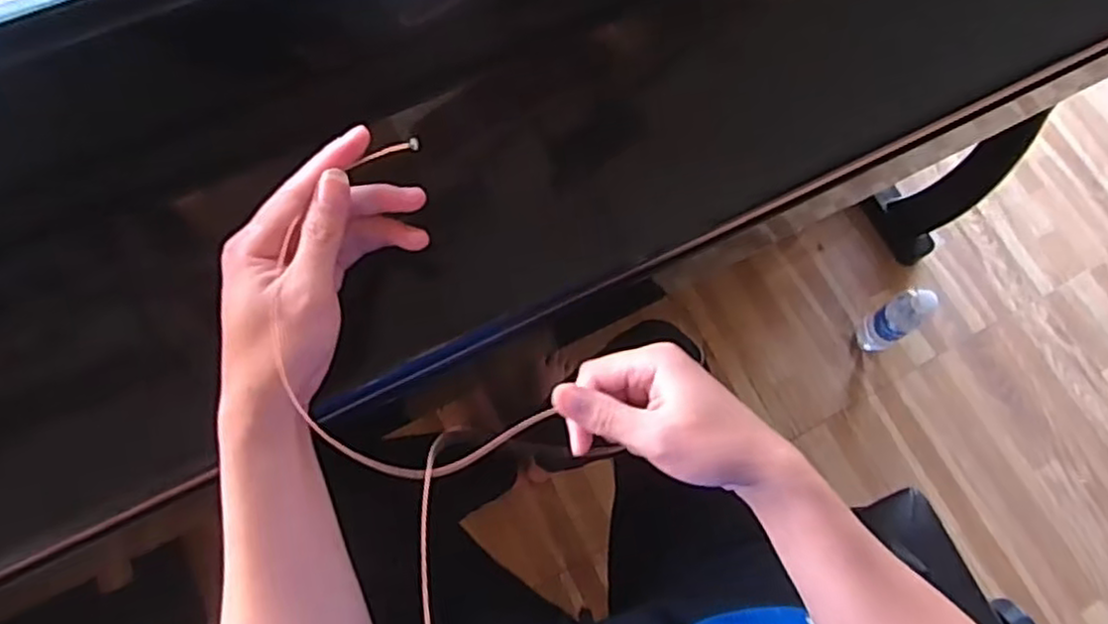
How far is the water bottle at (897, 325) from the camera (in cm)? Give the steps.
Endpoints: (858, 347), (934, 292)
Actual size: about 15.3 cm
Size in the image = sqrt((934 - 858)^2 + (347 - 292)^2) = 94 px
Focal length: about 700 px
Depth = focal length * actual size / size in the image = 700 * 15.3 / 94 = 113.9 cm
